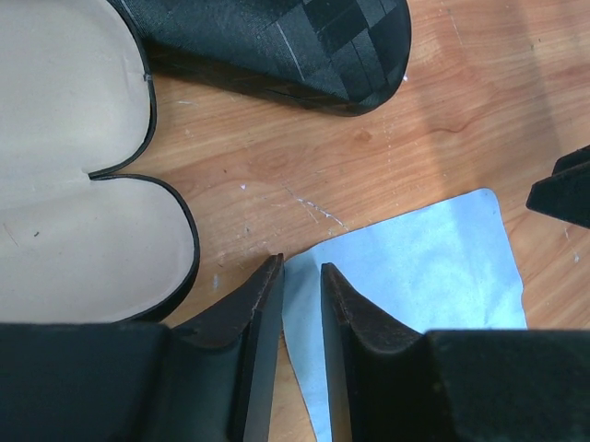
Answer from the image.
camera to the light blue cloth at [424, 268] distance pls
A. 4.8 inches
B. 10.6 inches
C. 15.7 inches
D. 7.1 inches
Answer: D
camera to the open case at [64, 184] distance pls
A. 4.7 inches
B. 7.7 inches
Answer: A
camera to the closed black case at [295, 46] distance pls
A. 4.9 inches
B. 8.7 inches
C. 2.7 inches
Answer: A
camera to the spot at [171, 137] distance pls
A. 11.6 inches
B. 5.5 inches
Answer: B
